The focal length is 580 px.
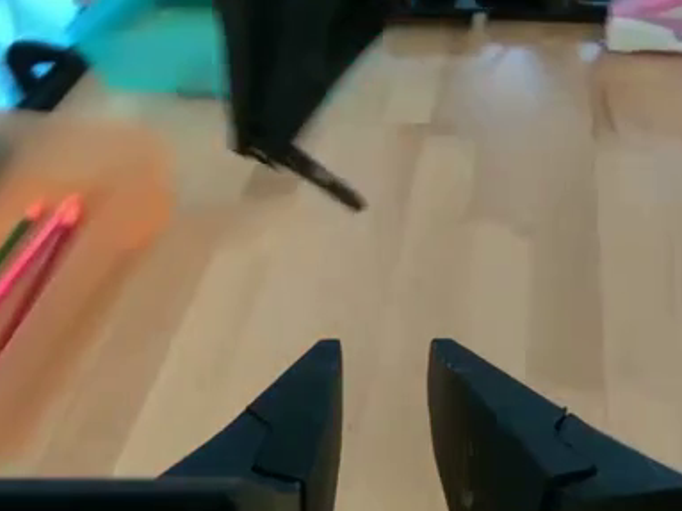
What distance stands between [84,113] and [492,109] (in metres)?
0.404

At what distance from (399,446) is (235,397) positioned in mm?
108

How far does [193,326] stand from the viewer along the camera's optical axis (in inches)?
15.85

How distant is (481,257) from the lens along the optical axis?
425 mm

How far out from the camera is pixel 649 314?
1.254ft

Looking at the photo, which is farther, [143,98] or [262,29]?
[143,98]

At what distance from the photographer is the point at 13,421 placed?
14.30 inches

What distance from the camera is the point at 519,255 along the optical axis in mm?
424

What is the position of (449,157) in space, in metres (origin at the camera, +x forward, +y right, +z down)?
(0.500, 0.093, -0.084)

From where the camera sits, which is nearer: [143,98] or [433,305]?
[433,305]

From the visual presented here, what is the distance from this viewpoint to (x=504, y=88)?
0.560 metres

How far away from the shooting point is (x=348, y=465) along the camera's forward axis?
0.330 metres

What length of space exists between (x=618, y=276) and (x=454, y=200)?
133 mm

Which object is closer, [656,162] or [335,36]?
[335,36]

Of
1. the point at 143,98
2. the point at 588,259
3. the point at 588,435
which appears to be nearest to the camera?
the point at 588,435

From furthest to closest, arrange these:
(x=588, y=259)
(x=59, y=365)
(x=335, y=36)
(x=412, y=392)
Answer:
(x=588, y=259), (x=59, y=365), (x=412, y=392), (x=335, y=36)

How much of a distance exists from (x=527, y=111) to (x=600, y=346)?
0.825ft

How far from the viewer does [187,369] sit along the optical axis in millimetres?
381

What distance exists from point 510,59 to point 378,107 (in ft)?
0.497

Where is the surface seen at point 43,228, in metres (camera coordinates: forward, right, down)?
(0.477, -0.249, -0.022)

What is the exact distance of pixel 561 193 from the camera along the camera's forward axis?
0.462m

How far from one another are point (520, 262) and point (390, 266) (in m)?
0.094

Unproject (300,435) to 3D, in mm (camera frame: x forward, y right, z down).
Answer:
(70, -5, 22)
